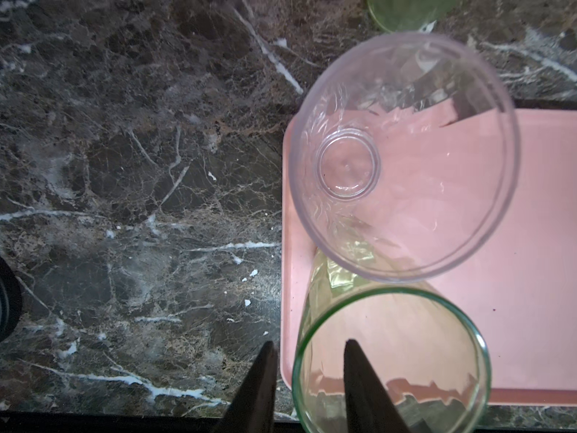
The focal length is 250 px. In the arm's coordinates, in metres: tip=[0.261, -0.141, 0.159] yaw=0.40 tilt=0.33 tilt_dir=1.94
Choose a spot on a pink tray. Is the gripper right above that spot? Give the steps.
Pink tray: pixel (560, 289)
Spot straight below the gripper: (305, 341)
Error right in the image ≈ 0.257 m
Error up in the image ≈ -0.041 m, ignoring height (the point only appears above the landing spot because of the viewpoint)
Image right, in the arm's axes = (cos(yaw), sin(yaw)) = (cos(0.40), sin(0.40)) = (0.921, 0.389)
Image up, in the arm's axes = (-sin(yaw), cos(yaw)) = (-0.389, 0.921)
Move = error right × image right + error up × image up = 0.257 × (0.921, 0.389) + (-0.041) × (-0.389, 0.921) = (0.253, 0.062) m
Goal = tip + move = (0.261, -0.141) + (0.253, 0.062) = (0.514, -0.079) m
Length of the move = √(0.253² + 0.062²) = 0.260 m
Lined up (within 0.02 m)? 0.260 ≥ 0.02, so no
